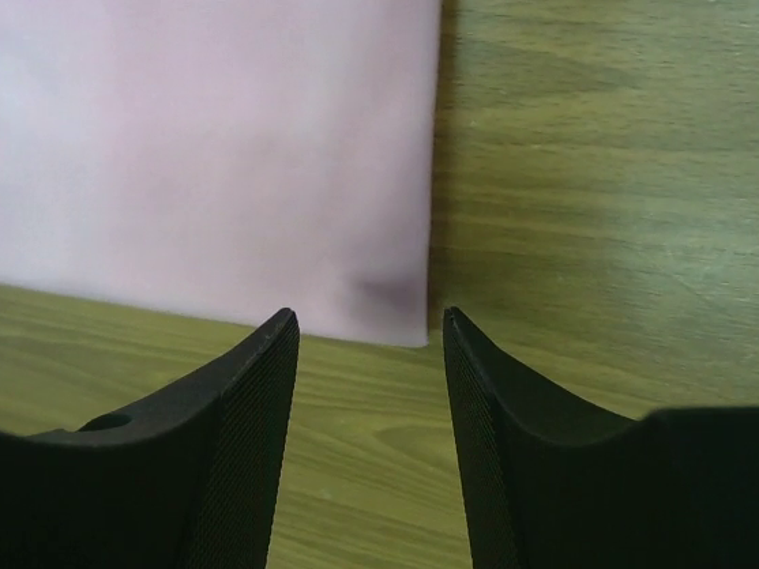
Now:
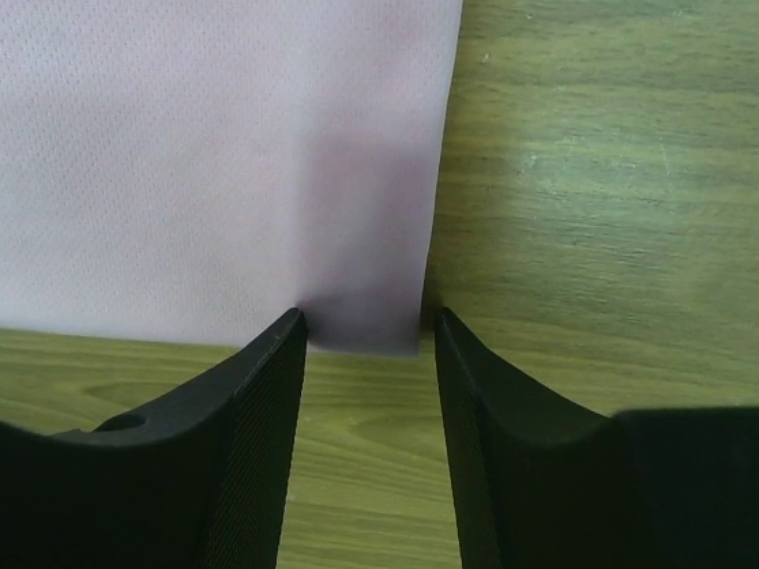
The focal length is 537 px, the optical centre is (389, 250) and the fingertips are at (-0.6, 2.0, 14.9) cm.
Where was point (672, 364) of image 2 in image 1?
[659, 396]
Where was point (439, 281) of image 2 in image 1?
[441, 294]
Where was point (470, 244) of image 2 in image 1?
[467, 273]
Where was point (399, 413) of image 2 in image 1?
[415, 423]
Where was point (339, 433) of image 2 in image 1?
[365, 437]
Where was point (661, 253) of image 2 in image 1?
[635, 290]
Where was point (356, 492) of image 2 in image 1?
[380, 497]
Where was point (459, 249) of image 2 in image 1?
[457, 278]
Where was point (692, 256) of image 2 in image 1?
[665, 294]
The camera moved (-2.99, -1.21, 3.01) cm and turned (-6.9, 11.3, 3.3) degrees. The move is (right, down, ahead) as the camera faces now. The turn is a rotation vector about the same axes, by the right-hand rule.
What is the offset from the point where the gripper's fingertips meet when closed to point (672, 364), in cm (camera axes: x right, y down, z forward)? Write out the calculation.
In image 1: (659, 396)
Lens distortion: small
With the camera's turn undone = (659, 396) rotated by (6.9, -11.3, -3.3) degrees = (538, 309)
Shift in x = 538 - 672 = -134 px
Pixels from centre = 538 - 389 = 149 px
Depth = (focal length × move right - pixels from centre × move ahead) / shift = (537 × (-2.99) - 149 × 3.01) / (-134) = (-1605.63 - 448.49) / (-134) = -2054.12 / (-134) = 15.3 cm
Right of the camera = (x - centre x) × depth / focal length = (672 - 389) × 15.3 / 537 = 8.1 cm
Down from the camera = (y - centre y) × depth / focal length = (364 - 250) × 15.3 / 537 = 3.2 cm
From the fingertips = (right, down, depth) - fingertips = (8.1, 3.2, 15.3) - (-0.6, 2.0, 14.9) = (8.7, 1.2, 0.4) cm
Is that point where the fingertips would close? no
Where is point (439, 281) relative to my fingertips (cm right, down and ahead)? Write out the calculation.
In image 1: (441, 294)
Lens distortion: small
With the camera's turn undone = (441, 294) rotated by (6.9, -11.3, -3.3) degrees = (335, 229)
Shift in x = 335 - 439 = -104 px
Pixels from centre = 335 - 389 = -54 px
Depth = (focal length × move right - pixels from centre × move ahead) / shift = (537 × (-2.99) - (-54) × 3.01) / (-104) = (-1605.63 - (-162.54)) / (-104) = -1443.09 / (-104) = 13.9 cm
Right of the camera = (x - centre x) × depth / focal length = (439 - 389) × 13.9 / 537 = 1.3 cm
Down from the camera = (y - centre y) × depth / focal length = (281 - 250) × 13.9 / 537 = 0.8 cm
From the fingertips = (right, down, depth) - fingertips = (1.3, 0.8, 13.9) - (-0.6, 2.0, 14.9) = (1.9, -1.2, -1.0) cm
Is that point where the fingertips would close? maybe
